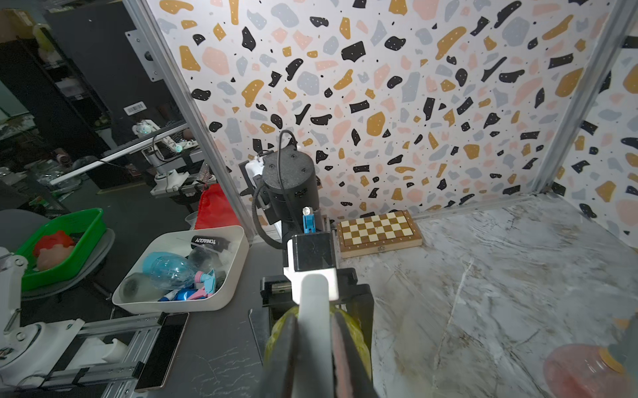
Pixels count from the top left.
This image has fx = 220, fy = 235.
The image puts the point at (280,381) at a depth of 0.060 m.
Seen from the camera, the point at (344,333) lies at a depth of 0.077 m.
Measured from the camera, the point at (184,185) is 1.204 m away.
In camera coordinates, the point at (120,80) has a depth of 0.598 m.
